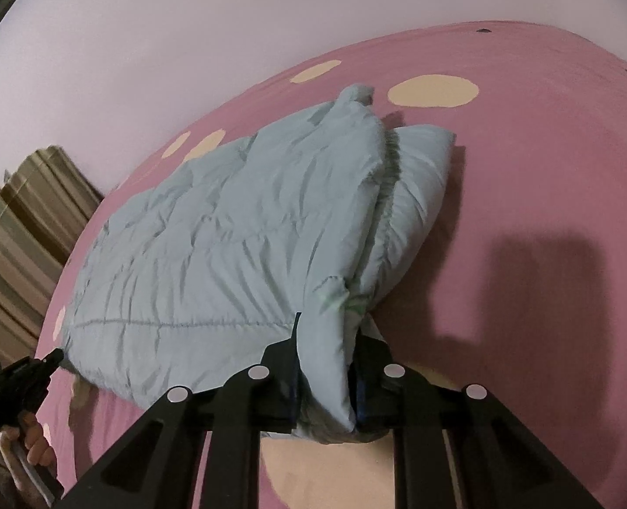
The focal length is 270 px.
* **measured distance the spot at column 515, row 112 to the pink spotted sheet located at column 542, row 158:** 6.6 cm.
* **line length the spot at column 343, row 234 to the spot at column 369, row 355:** 5.2 cm.
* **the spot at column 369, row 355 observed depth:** 8.2 cm.
